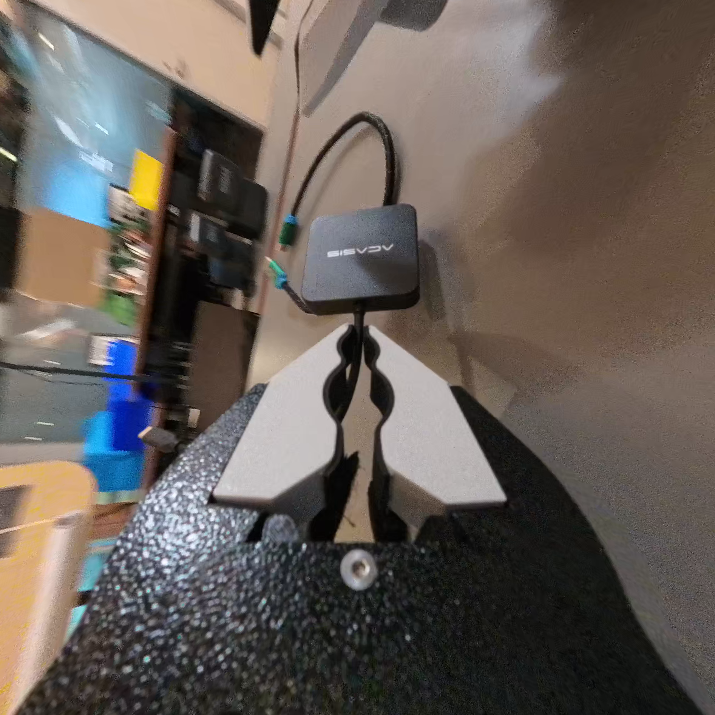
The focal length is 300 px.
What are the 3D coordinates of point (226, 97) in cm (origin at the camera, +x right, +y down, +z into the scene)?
(-139.8, -280.1, 326.3)

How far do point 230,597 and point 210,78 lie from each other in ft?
14.876

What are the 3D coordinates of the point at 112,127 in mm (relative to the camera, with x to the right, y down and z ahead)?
(-2280, -2152, 2832)

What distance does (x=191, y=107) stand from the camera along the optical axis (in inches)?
123.72

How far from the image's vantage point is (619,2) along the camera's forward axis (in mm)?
111

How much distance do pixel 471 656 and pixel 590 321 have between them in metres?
0.105

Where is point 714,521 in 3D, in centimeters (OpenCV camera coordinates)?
(9.0, 4.1, 7.7)

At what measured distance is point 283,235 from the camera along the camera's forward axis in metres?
0.335

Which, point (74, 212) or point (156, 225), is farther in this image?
point (74, 212)

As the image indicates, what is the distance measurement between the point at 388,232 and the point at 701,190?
0.110 metres

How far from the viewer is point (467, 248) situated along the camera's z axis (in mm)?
151

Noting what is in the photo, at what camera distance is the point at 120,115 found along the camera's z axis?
9.345 ft

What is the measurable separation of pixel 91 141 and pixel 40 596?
394.6 cm

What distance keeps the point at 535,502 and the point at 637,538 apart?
53mm

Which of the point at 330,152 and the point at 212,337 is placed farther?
the point at 212,337

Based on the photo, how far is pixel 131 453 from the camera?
1.695 metres

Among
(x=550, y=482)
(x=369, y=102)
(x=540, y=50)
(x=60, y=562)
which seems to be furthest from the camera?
(x=60, y=562)

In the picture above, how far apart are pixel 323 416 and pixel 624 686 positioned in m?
0.068

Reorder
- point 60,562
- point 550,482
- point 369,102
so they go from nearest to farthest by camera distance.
point 550,482 → point 369,102 → point 60,562

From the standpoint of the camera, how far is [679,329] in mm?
87

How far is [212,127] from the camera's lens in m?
3.274

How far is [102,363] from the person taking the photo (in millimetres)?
2111

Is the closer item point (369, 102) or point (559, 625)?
point (559, 625)
